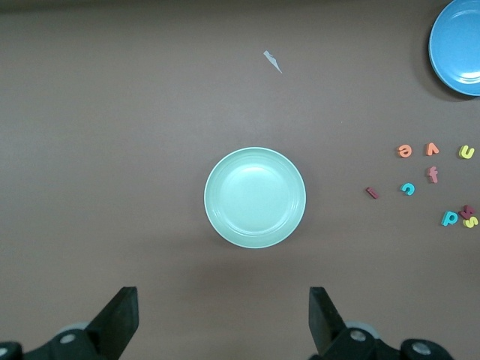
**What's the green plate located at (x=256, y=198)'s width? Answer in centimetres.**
About 19.7 centimetres

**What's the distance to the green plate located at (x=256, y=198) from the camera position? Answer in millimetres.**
About 584 millimetres

